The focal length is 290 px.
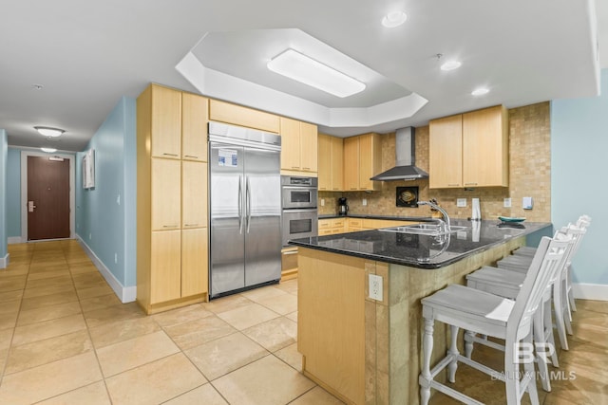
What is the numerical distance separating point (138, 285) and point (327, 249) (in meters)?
2.71

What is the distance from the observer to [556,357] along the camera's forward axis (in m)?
2.02

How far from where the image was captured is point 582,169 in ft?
11.1

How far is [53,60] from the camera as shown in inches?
96.2

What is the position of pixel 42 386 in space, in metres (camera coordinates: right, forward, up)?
(-1.65, 1.81, -1.16)

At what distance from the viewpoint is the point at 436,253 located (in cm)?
141

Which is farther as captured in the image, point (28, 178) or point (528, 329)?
point (28, 178)

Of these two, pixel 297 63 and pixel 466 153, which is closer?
pixel 297 63

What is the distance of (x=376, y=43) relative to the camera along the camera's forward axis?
218cm

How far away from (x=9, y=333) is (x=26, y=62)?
2.37 metres

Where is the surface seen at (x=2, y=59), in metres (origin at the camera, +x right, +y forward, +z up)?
(-2.55, 2.42, 1.21)

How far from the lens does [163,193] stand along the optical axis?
300cm

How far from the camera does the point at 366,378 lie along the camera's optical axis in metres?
1.50

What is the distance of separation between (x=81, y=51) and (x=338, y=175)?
13.2 feet

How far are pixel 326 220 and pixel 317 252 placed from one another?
307cm

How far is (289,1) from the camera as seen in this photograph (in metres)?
1.69

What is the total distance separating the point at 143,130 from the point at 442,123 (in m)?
3.90

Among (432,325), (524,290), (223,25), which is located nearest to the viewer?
(524,290)

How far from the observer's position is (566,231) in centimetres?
176

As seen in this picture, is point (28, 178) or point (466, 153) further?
point (28, 178)

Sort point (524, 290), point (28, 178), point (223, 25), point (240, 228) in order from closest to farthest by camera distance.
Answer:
point (524, 290) → point (223, 25) → point (240, 228) → point (28, 178)

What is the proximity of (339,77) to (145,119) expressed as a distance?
2.16 m

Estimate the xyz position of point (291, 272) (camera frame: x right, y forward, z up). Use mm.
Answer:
(-188, 4211, -1032)
